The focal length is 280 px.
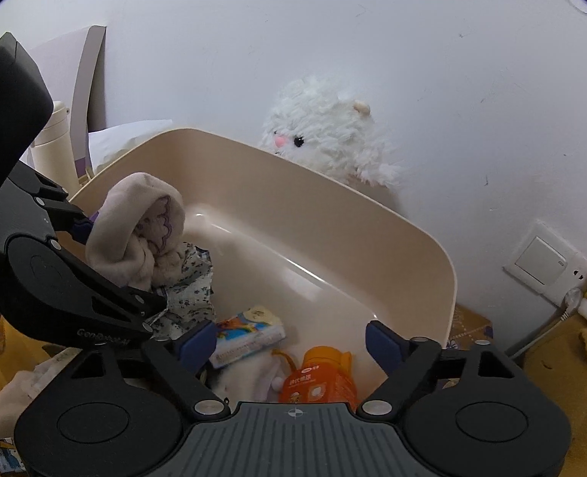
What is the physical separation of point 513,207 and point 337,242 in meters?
0.23

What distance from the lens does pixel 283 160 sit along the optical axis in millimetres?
233

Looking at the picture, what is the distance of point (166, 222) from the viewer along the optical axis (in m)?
0.19

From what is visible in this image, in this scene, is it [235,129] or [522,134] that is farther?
[235,129]

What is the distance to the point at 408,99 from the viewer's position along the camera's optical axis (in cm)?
27.2

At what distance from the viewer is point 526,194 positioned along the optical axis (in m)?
0.25

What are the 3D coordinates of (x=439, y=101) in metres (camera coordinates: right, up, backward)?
(0.158, 0.152, -0.256)

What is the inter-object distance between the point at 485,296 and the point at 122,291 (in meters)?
0.44

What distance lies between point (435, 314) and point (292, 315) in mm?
142

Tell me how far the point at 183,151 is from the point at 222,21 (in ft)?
0.70

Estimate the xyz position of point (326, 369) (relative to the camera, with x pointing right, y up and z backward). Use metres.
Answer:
(0.025, -0.096, -0.193)

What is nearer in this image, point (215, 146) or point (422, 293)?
point (422, 293)

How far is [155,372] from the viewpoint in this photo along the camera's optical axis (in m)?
0.07

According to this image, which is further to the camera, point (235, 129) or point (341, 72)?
point (235, 129)

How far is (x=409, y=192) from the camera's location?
1.086 ft

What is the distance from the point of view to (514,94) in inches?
8.12

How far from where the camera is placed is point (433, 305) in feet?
0.59

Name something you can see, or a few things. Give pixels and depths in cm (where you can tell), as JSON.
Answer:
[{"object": "rainbow-printed tissue pack", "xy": [251, 331], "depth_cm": 21.6}, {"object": "beige plastic bin", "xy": [316, 212], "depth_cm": 24.8}, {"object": "cream flask", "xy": [55, 144]}, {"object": "fluffy white plush toy", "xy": [327, 140], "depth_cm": 24.4}, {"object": "plush doll", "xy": [137, 228]}, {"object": "small white plush", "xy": [251, 384], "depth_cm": 19.2}]
